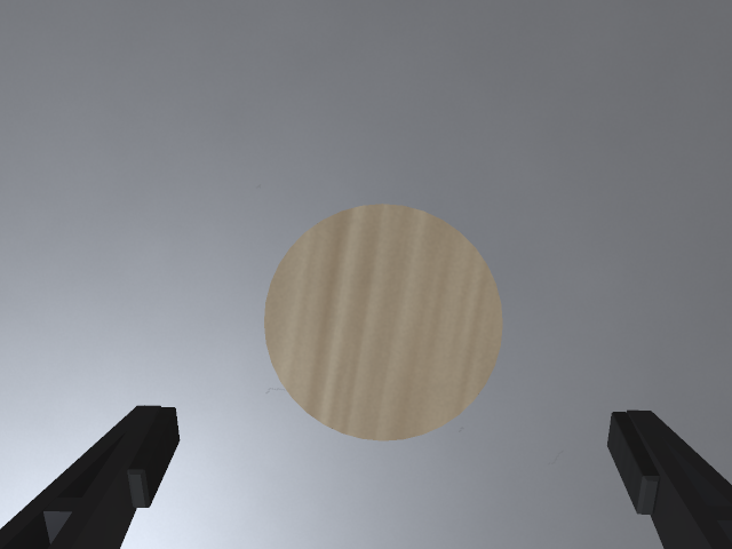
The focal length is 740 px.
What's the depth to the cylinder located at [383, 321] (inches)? It's about 5.8 inches away.
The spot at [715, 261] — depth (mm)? 222 millimetres, roughly.
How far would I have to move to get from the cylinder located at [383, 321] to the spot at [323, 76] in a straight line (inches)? My estimate is 4.2 inches.
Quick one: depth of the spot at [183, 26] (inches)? The spot at [183, 26] sits about 9.0 inches away.
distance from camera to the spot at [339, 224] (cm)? About 14.6 centimetres.
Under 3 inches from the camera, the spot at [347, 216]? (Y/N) N
